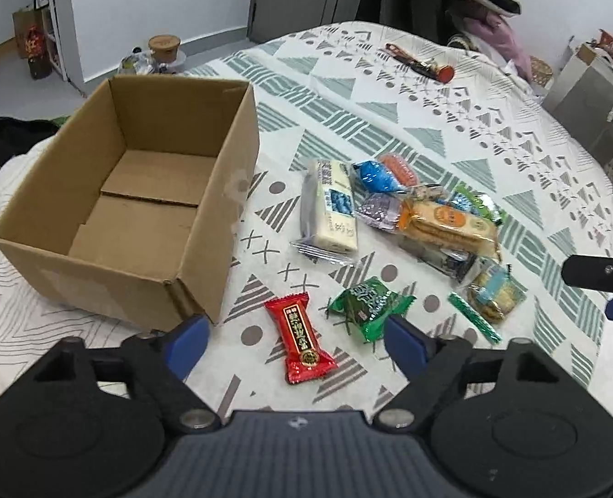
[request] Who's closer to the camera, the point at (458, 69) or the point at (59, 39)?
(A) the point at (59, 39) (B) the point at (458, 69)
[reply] B
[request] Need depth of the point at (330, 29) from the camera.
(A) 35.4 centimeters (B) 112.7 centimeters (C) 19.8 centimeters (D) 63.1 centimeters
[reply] D
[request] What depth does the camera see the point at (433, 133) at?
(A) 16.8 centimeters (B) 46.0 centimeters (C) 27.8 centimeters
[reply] B
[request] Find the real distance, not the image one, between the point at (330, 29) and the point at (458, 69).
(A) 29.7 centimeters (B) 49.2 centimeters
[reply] A
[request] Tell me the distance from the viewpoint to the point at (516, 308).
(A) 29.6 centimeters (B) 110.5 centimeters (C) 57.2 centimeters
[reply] A
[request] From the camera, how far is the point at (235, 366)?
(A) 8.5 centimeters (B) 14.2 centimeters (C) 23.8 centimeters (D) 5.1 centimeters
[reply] C
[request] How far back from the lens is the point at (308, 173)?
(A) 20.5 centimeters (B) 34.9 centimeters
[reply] B
